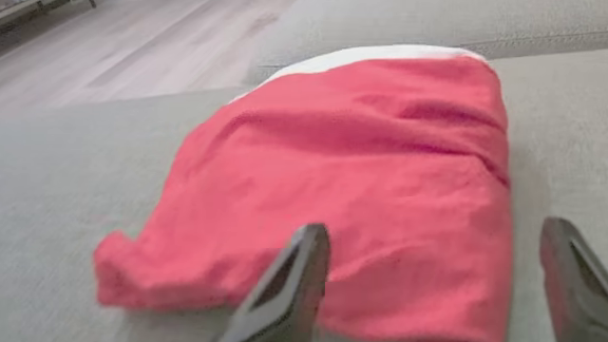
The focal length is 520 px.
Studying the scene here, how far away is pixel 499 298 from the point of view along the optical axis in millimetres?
168

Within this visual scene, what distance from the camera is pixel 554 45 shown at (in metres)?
0.532

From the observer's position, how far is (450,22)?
0.579m

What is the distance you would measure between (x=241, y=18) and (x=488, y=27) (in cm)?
190.6

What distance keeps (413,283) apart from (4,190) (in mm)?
317

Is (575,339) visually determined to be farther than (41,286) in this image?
No

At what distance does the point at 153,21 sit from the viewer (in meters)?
2.603

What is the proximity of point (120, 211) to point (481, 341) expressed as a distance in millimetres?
225

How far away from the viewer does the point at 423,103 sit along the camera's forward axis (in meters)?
0.220

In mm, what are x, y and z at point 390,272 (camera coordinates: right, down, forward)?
(28, 34, 169)

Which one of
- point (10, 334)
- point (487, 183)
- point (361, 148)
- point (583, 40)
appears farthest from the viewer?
point (583, 40)

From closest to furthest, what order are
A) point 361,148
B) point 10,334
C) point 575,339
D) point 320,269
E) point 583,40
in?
1. point 575,339
2. point 320,269
3. point 361,148
4. point 10,334
5. point 583,40

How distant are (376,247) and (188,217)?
0.291 feet

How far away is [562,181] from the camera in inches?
9.11

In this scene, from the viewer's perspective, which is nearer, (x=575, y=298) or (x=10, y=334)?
(x=575, y=298)

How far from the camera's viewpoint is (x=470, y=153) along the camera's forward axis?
20.5cm

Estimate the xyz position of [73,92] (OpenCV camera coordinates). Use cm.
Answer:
(-74.3, -25.7, 194.5)

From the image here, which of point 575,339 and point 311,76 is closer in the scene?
point 575,339

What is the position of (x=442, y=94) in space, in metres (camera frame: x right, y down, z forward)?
(0.060, -0.034, 0.224)

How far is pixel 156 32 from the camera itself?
8.030ft

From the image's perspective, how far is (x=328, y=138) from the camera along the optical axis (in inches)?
8.91

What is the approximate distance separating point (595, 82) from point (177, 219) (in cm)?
26.2

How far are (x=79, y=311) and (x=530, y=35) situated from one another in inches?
19.39
